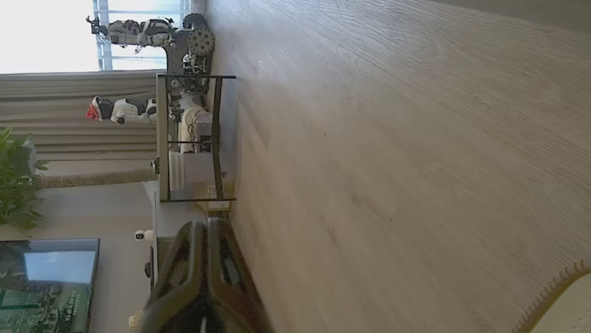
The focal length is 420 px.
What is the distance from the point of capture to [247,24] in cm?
204.2

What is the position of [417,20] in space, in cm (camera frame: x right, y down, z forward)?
(21.5, -26.4, 82.0)

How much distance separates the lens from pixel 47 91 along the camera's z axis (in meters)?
3.402

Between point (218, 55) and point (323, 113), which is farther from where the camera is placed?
point (218, 55)

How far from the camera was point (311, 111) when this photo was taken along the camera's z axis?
132.0 cm

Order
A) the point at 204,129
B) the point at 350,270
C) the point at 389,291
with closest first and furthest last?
the point at 389,291 < the point at 350,270 < the point at 204,129

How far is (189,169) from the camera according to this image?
2.438 metres

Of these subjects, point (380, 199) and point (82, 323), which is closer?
point (380, 199)

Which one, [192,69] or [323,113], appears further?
[192,69]

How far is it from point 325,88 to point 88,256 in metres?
2.164

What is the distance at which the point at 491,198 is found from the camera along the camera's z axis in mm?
681

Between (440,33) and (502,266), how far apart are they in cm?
38.0

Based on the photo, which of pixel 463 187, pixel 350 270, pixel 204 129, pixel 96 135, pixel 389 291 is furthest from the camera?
pixel 96 135

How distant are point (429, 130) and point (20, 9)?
3.792 meters

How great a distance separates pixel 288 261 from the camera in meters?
1.602

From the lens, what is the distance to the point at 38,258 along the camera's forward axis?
8.341 ft

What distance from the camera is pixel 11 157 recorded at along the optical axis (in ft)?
9.737

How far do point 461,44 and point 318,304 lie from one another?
888mm

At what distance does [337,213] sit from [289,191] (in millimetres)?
387

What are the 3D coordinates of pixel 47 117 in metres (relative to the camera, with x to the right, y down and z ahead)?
(-2.258, -0.455, 3.468)

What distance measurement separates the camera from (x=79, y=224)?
2.902m

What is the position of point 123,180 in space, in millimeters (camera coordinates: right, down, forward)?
(-1285, 104, 2962)

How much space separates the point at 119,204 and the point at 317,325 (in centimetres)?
229.1
